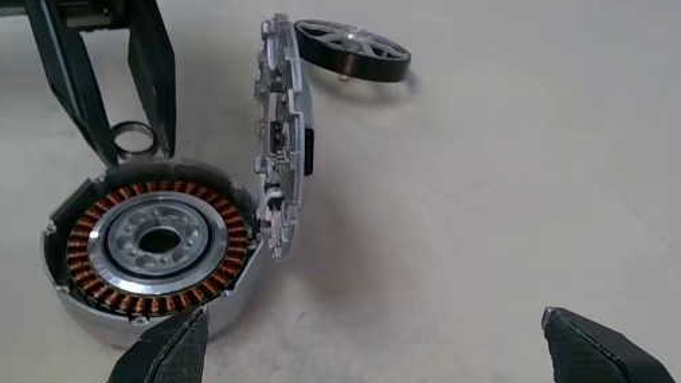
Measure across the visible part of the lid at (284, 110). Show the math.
Real size ≈ 8.3 cm
Edges: (284, 15), (284, 257)
Size in pixels = 257 - 15 = 242 px
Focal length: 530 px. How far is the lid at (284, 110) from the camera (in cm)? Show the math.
Depth = focal length · real size / size in pixels = 530 · 8.3 / 242 = 18.2 cm
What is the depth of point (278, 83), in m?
0.20
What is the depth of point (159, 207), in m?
0.23
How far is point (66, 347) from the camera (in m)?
0.20
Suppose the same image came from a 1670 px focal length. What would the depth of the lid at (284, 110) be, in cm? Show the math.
Depth = focal length · real size / size in pixels = 1670 · 8.3 / 242 = 57.3 cm
